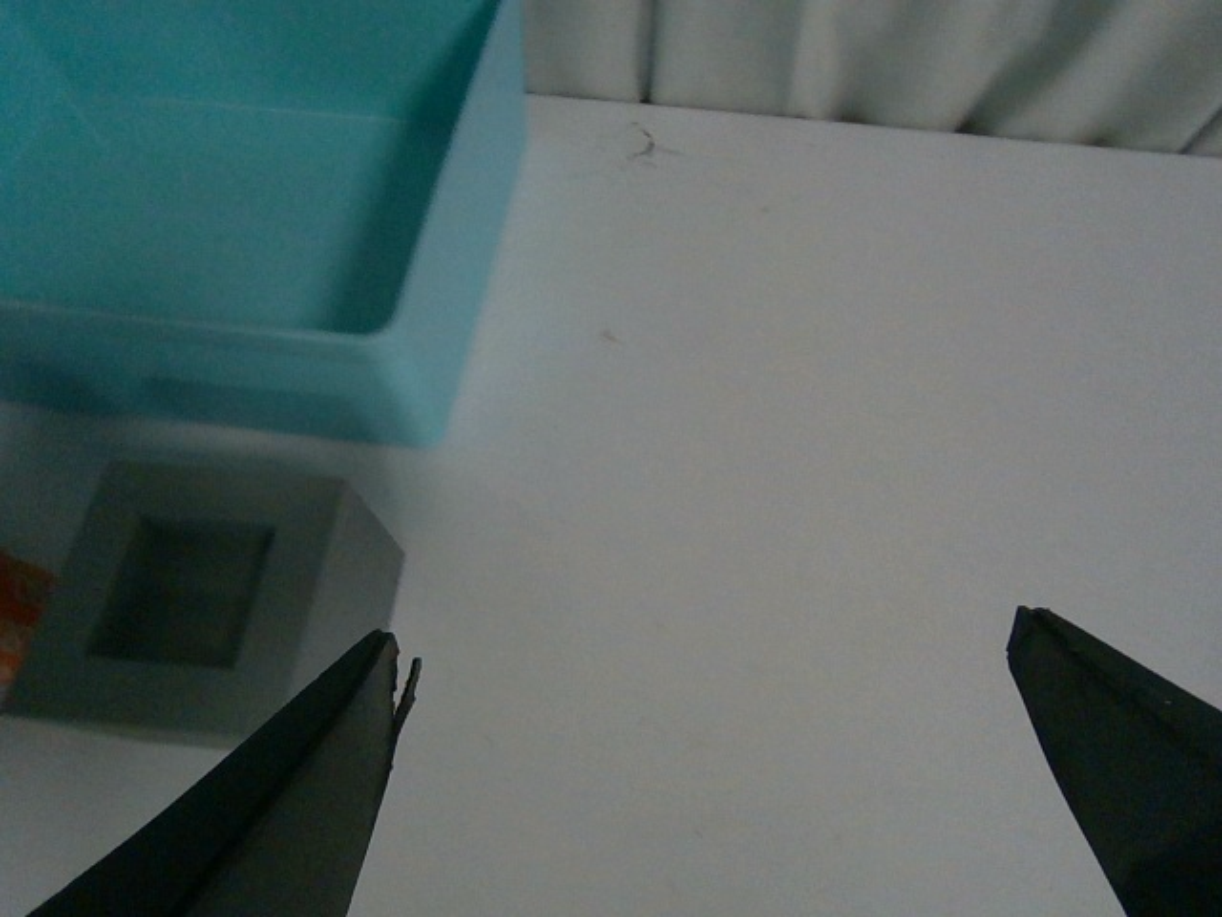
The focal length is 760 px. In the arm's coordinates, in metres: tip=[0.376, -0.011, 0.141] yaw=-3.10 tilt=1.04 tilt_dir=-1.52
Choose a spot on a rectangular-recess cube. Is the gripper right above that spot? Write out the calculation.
Rectangular-recess cube: at (193, 598)
Going straight down, the gripper lands at: (631, 811)
Offset right in the picture ≈ -0.158 m
Offset up in the picture ≈ 0.060 m
Picture right, in the arm's axes = (cos(yaw), sin(yaw)) = (cos(-3.10), sin(-3.10)) = (-0.999, -0.042)
Picture up, in the arm's axes = (-sin(yaw), cos(yaw)) = (0.042, -0.999)
Move = offset right * picture right + offset up * picture up = -0.158 * (-0.999, -0.042) + 0.060 * (0.042, -0.999) = (0.160, -0.053) m
New position = tip + move = (0.376, -0.011) + (0.160, -0.053) = (0.536, -0.064) m
Length of the move = sqrt(0.160^2 + (-0.053)^2) = 0.169 m
Lined up (within 0.02 m)? 0.169 >= 0.02, so no
